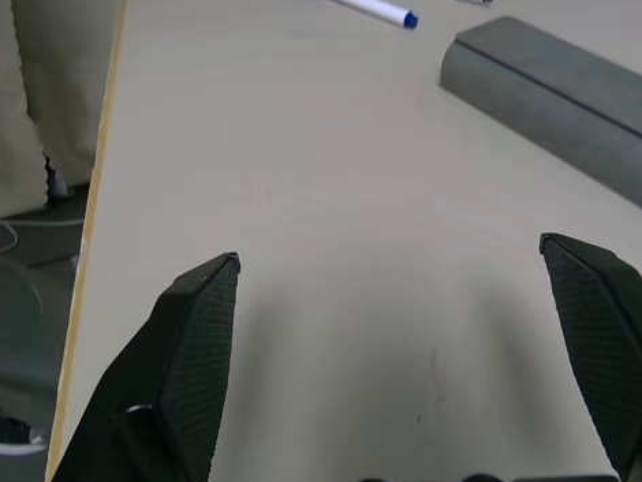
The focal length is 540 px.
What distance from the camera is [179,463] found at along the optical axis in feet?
0.290

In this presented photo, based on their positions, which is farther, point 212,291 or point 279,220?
point 279,220

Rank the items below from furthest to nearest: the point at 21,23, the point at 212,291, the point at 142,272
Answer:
the point at 21,23 > the point at 142,272 > the point at 212,291

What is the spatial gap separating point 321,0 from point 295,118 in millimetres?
135

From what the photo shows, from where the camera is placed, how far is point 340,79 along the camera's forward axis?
0.967 feet

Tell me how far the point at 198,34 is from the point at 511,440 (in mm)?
274

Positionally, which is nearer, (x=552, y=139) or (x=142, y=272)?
(x=142, y=272)

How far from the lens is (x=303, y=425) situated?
16.5cm

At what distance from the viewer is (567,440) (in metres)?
0.163

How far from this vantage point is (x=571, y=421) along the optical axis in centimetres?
16.7

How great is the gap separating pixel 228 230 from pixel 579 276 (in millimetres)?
144

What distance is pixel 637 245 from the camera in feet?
0.715

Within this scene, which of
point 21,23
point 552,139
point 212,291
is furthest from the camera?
point 21,23

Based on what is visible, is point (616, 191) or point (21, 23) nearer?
point (616, 191)

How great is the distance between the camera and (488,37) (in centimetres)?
26.4

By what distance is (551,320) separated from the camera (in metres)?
0.193

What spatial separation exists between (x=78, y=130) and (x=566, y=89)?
1.098 m

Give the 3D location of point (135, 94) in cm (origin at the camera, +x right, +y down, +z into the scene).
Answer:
(-9.3, -7.4, 27.4)

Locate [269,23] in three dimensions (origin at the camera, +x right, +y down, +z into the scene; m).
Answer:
(-0.031, -0.135, 0.334)

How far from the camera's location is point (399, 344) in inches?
7.27

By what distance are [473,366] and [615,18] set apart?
31.1 centimetres

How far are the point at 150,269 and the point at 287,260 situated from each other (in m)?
0.051

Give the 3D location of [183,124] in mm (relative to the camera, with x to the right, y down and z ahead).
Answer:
(-66, -56, 261)
